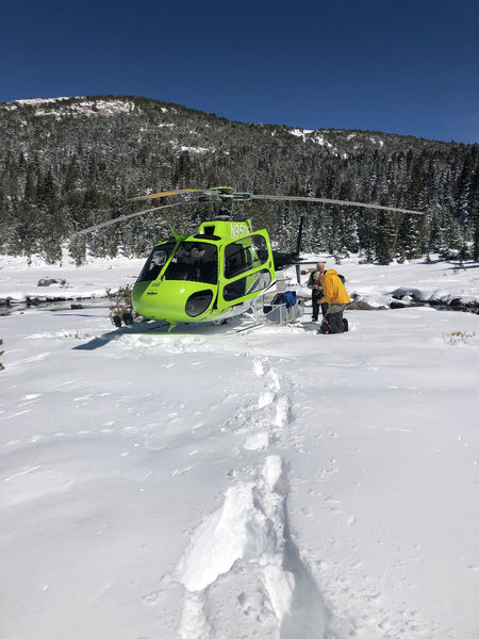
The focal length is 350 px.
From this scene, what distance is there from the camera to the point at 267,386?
4.43 m

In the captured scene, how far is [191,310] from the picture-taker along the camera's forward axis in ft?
23.2

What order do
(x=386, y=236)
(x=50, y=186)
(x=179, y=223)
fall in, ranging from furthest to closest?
1. (x=50, y=186)
2. (x=179, y=223)
3. (x=386, y=236)

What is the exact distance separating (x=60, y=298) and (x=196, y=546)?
23627mm

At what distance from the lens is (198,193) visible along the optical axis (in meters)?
7.74

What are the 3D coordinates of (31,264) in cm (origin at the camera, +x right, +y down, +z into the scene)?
(-2573, -678, 4328)

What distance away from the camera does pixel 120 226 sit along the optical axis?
5528 centimetres

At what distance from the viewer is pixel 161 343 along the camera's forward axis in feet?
22.4

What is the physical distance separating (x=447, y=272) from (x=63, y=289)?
97.0 ft

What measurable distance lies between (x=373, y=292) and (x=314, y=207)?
53.4m

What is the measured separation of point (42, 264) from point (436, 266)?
45.0 meters

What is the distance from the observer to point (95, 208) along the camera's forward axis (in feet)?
210

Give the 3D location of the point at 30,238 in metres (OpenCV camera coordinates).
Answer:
(-32.13, -12.51, 53.78)

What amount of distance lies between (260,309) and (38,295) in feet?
60.8

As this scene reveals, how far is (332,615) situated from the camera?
4.91 feet

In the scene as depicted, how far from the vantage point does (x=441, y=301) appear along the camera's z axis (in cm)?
1802

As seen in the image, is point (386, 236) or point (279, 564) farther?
point (386, 236)

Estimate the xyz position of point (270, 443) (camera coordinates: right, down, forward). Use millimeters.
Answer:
(268, 1060, 2992)

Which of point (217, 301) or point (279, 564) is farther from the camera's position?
point (217, 301)

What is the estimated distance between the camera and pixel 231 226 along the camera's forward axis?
874 cm

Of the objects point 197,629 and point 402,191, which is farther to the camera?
point 402,191

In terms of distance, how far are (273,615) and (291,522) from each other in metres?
0.52

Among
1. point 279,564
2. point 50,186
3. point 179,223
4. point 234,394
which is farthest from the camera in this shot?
point 50,186
